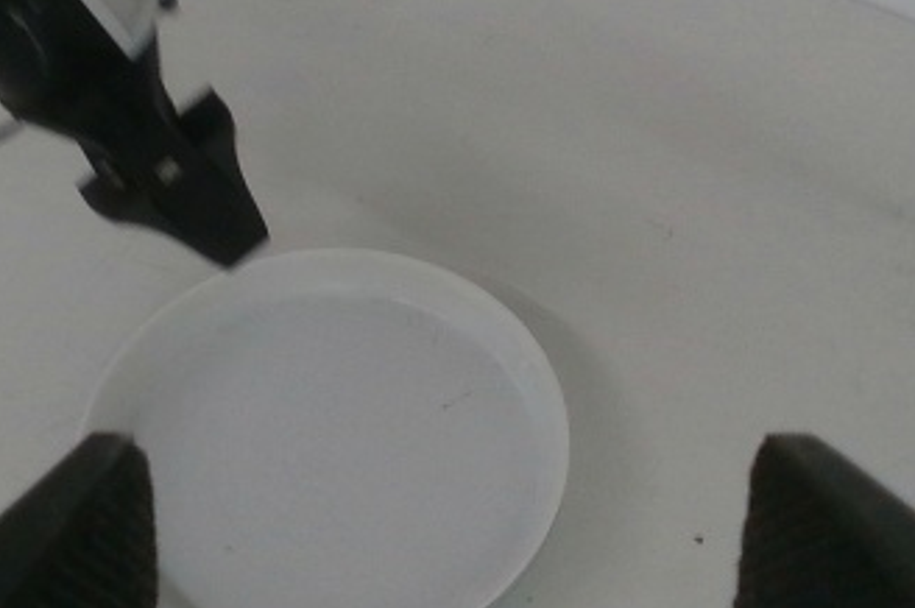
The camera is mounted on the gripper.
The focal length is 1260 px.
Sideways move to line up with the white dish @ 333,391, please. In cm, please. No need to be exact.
3 left
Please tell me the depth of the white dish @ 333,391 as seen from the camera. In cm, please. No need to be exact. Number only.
52
